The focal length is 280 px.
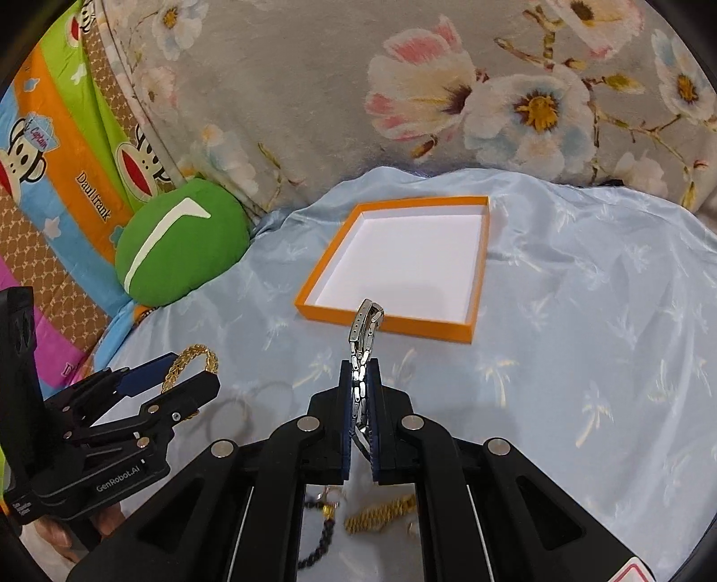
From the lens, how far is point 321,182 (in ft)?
1.623

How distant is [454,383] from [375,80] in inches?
15.85

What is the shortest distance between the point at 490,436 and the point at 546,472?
5.7 cm

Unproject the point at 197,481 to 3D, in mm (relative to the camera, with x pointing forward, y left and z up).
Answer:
(51, 42, -47)

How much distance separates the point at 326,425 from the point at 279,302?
1.038 feet

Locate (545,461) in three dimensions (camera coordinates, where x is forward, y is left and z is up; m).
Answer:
(0.144, -0.136, -0.118)

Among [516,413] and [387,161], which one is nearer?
[516,413]

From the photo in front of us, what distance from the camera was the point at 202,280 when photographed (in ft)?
1.685

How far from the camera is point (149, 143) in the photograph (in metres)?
0.454

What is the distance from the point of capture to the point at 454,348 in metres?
0.249

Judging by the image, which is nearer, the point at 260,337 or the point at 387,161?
the point at 260,337

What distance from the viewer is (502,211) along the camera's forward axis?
0.324m

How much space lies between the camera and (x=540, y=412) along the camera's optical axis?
174mm

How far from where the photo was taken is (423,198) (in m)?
0.371

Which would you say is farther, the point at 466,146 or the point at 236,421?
the point at 466,146

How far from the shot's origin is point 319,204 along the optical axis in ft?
1.574

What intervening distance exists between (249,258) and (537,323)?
46.2 centimetres

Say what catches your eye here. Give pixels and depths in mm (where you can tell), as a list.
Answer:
- green cushion (179, 242): 493 mm
- blue sheet (583, 336): 200 mm
- silver watch band (364, 340)
- gold chain (381, 515)
